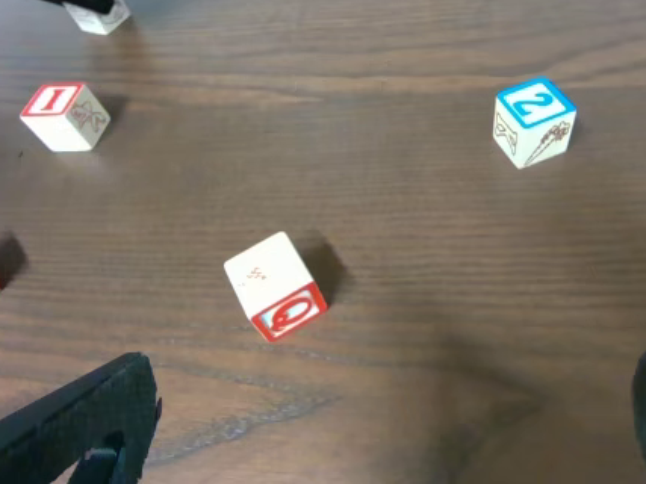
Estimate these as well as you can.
Input: open gripper how much for the white cube at (534, 115)?
Output: 1.6 inches
Input: How wide does the block at (276, 288) measure?
Output: 1.2 inches
Input: Depth of the block at (276, 288) from the viewer?
Output: 8.0 inches
Input: How far is the white cube at (534, 115) to the block at (276, 288)?
Output: 5.7 inches
Input: Depth estimate for the white cube at (534, 115), please.
Output: 9.4 inches
